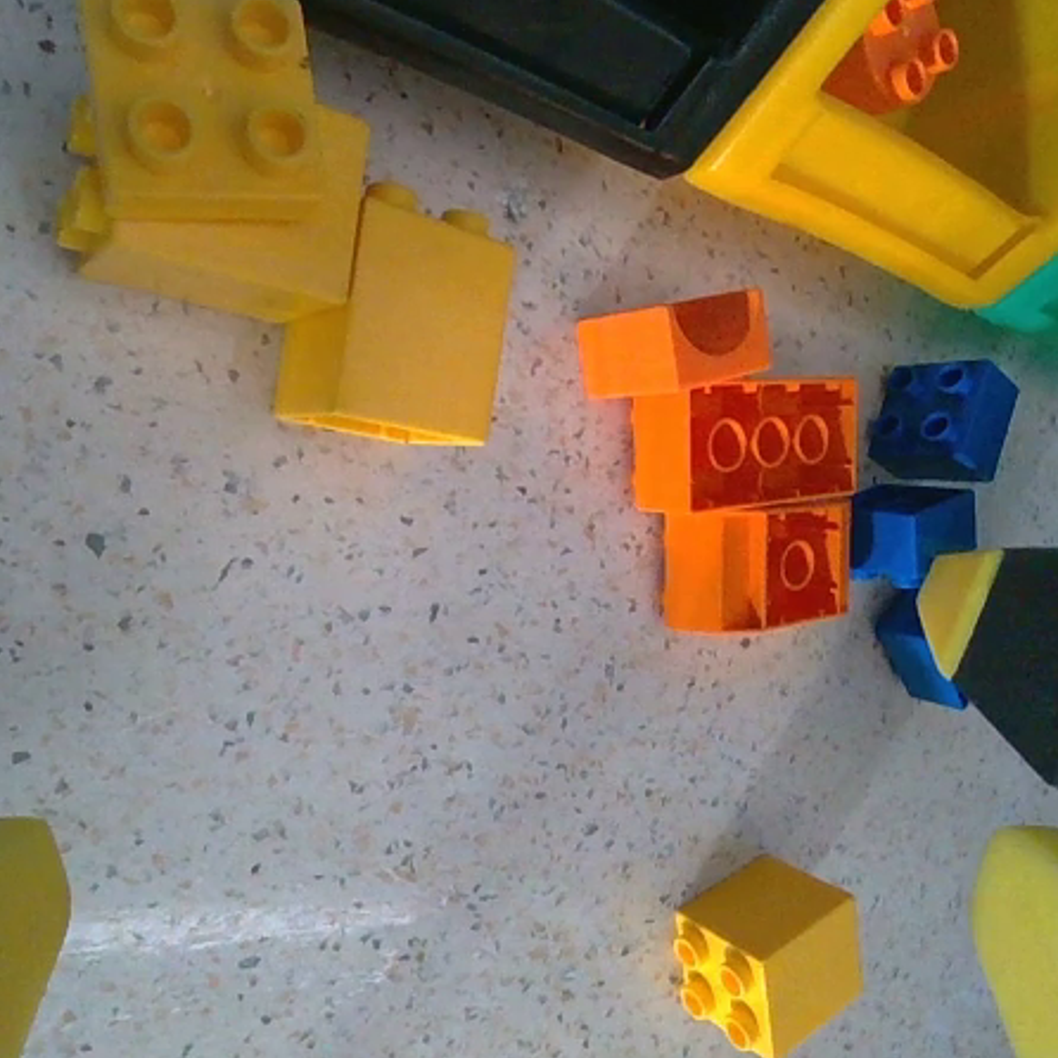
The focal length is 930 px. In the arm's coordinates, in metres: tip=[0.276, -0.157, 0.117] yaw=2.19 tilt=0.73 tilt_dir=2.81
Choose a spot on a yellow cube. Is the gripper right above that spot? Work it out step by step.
Yellow cube: pixel (765, 954)
Spot straight below the gripper: (198, 671)
Gap right in the picture ≈ 0.132 m
Gap up in the picture ≈ -0.085 m
Picture right, in the arm's axes = (cos(yaw), sin(yaw)) = (cos(2.19), sin(2.19)) = (-0.580, 0.814)
Picture up, in the arm's axes = (-sin(yaw), cos(yaw)) = (-0.814, -0.580)
Move = gap right · picture right + gap up · picture up = 0.132 · (-0.580, 0.814) + (-0.085) · (-0.814, -0.580) = (-0.007, 0.157) m
Goal = tip + move = (0.276, -0.157) + (-0.007, 0.157) = (0.269, 0.000) m
Length of the move = √((-0.007)² + 0.157²) = 0.157 m
Lined up (within 0.02 m)? 0.157 ≥ 0.02, so no
